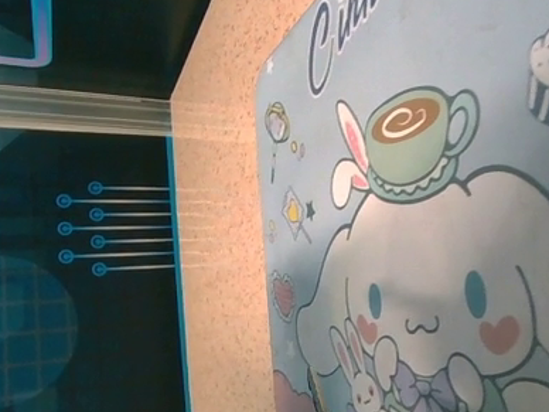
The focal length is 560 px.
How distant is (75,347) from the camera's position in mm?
713

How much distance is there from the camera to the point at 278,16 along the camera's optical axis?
393 millimetres

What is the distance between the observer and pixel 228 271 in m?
0.507

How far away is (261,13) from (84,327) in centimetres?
48.0

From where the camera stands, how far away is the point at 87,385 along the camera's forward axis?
2.313 ft

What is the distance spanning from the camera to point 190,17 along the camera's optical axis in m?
0.624

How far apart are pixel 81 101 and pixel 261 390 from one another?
0.504 metres

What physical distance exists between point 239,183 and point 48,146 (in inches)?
15.72

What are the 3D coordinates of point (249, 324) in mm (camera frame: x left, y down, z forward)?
(20, 97, 450)

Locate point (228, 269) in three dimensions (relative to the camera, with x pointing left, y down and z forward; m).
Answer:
(0.041, 0.058, 0.507)

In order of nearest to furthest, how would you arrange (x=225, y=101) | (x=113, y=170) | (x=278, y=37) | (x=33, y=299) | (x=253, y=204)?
(x=278, y=37), (x=253, y=204), (x=225, y=101), (x=33, y=299), (x=113, y=170)

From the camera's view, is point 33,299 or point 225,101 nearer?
point 225,101

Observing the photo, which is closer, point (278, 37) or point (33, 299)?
point (278, 37)

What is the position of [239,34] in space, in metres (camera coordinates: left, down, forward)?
(0.027, -0.139, 0.474)

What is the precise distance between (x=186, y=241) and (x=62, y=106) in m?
0.254

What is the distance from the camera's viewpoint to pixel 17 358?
0.689 meters

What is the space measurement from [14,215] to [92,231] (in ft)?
0.302

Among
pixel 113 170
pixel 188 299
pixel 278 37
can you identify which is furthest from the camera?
pixel 113 170

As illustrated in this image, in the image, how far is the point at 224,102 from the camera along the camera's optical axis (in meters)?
0.520

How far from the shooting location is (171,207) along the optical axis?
80.4 centimetres

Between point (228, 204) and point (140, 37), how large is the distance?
0.860 feet

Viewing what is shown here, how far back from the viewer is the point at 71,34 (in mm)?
645
